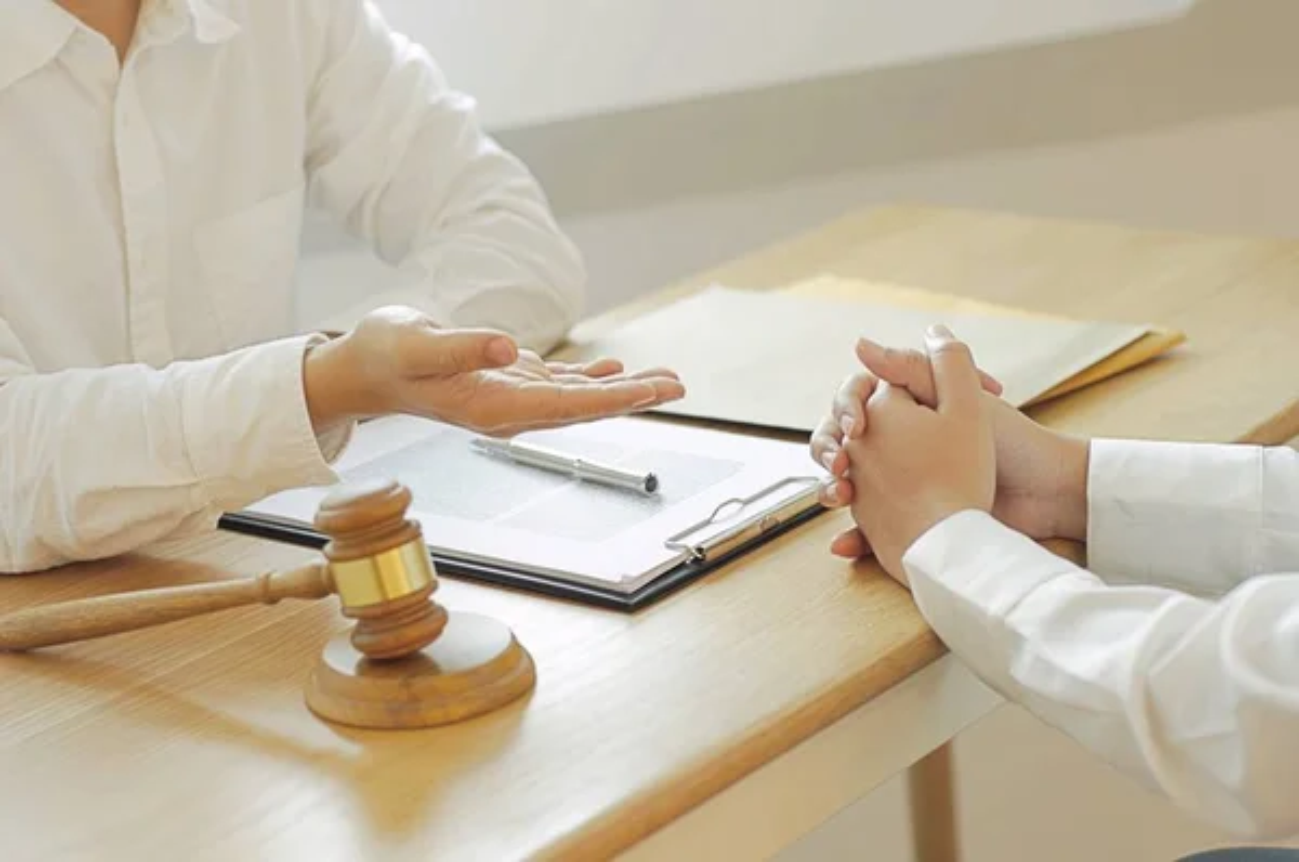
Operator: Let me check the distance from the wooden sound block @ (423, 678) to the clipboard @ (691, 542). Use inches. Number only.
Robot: 8.1
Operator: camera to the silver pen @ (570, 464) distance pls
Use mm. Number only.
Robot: 1703
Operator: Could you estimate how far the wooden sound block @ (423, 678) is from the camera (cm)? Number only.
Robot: 143.1
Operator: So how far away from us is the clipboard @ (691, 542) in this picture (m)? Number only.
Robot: 1.582
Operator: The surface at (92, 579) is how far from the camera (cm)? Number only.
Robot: 167.1
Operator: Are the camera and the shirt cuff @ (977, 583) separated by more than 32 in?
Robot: Yes.
